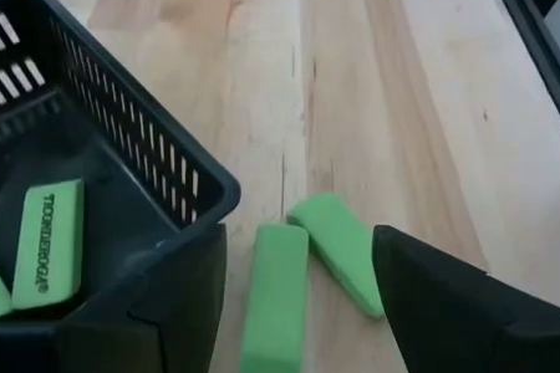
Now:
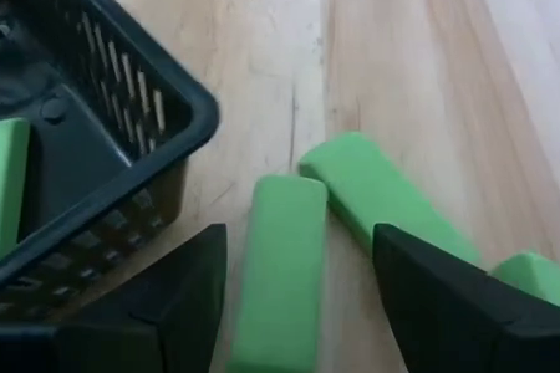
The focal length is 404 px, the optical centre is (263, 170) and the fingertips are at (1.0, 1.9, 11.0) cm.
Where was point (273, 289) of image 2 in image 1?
[271, 305]
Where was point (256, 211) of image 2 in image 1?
[258, 251]
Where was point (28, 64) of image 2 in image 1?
[76, 134]
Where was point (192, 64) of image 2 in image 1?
[206, 139]
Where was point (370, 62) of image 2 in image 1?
[340, 134]
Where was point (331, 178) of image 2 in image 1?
[312, 226]
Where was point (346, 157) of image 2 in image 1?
[322, 210]
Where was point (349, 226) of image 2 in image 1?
[324, 262]
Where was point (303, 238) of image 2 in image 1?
[291, 270]
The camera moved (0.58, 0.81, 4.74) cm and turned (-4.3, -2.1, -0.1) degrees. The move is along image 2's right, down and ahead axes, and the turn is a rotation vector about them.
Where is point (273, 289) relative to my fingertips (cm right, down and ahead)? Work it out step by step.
In image 1: (271, 305)
Lens distortion: small, but the point shifts too little to triangulate reliably
Depth ~ 10.3 cm
Right of the camera = (x - centre x) * depth / focal length = (273 - 263) * 10.3 / 404 = 0.3 cm
Down from the camera = (y - centre y) * depth / focal length = (289 - 170) * 10.3 / 404 = 3.0 cm
Offset = (right, down, depth) - fingertips = (0.3, 3.0, 10.3) - (1.0, 1.9, 11.0) = (-0.7, 1.1, -0.7) cm
Between the fingers? yes
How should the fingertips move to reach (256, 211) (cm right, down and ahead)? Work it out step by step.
In image 1: (258, 251)
Lens distortion: small
With the camera's turn undone = (258, 251) rotated by (4.3, 2.1, 0.1) degrees = (273, 220)
Parallax in x = 273 - 256 = 17 px
Pixels from centre = 273 - 263 = 10 px
Depth = (focal length * move right - pixels from centre * move ahead) / parallax = (404 * 0.58 - 10 * 4.74) / 17 = (234.32 - 47.4) / 17 = 186.92 / 17 = 11.0 cm
Right of the camera = (x - centre x) * depth / focal length = (256 - 263) * 11.0 / 404 = -0.2 cm
Down from the camera = (y - centre y) * depth / focal length = (211 - 170) * 11.0 / 404 = 1.1 cm
Offset = (right, down, depth) - fingertips = (-0.2, 1.1, 11.0) - (1.0, 1.9, 11.0) = (-1.2, -0.8, 0.0) cm
Between the fingers? yes
